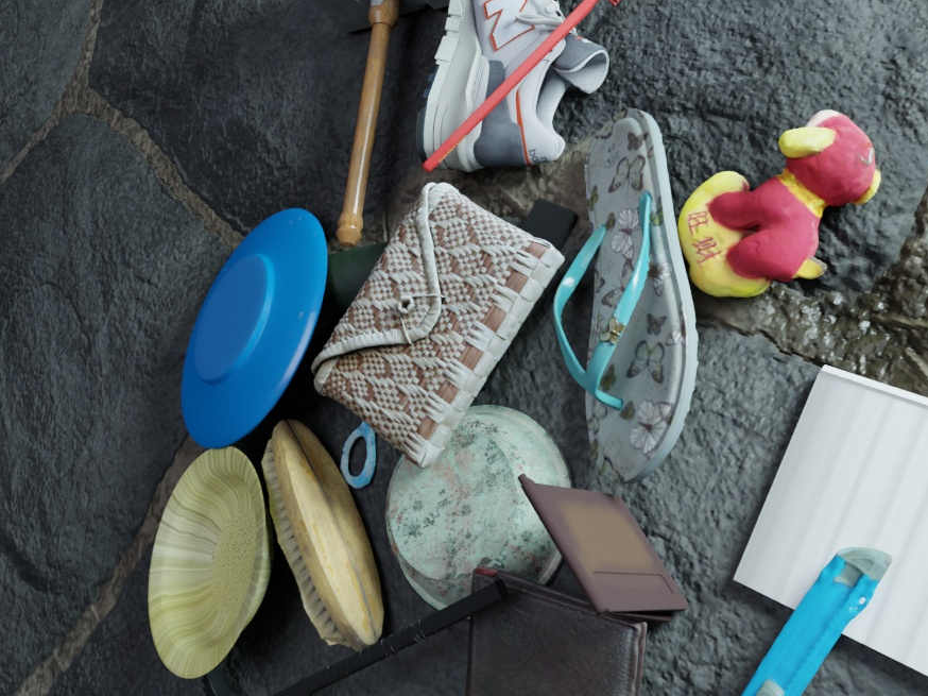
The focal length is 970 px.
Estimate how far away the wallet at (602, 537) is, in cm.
59.0
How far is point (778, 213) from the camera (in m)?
0.58
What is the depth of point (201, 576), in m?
0.79
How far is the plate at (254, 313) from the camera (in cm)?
85.1
